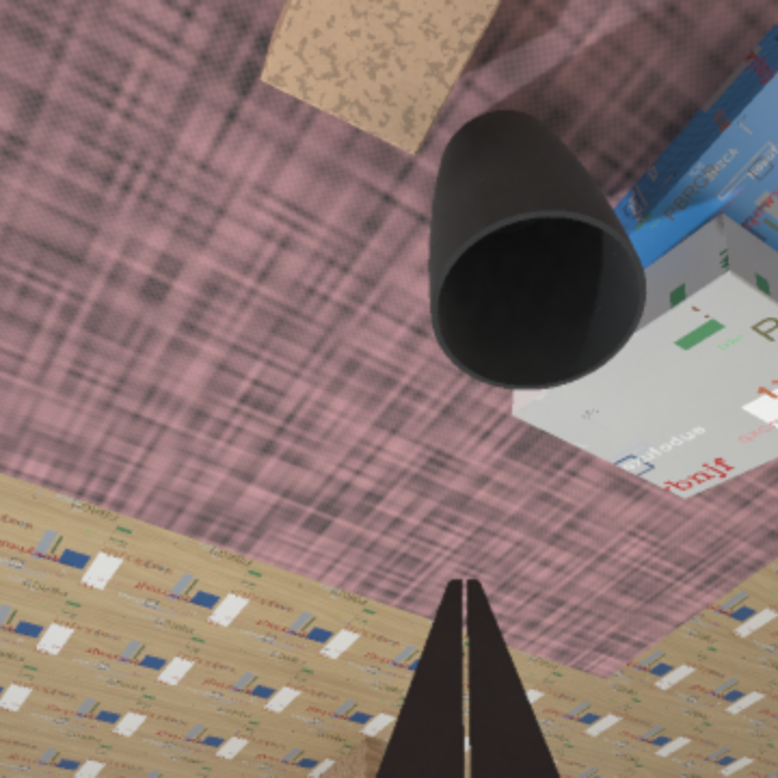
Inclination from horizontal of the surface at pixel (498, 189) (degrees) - 88 degrees
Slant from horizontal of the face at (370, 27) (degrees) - 0 degrees
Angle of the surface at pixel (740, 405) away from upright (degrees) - 73 degrees
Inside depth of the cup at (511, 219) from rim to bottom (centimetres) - 6cm
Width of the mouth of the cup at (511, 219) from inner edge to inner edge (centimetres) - 4cm
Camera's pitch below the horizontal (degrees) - 50 degrees
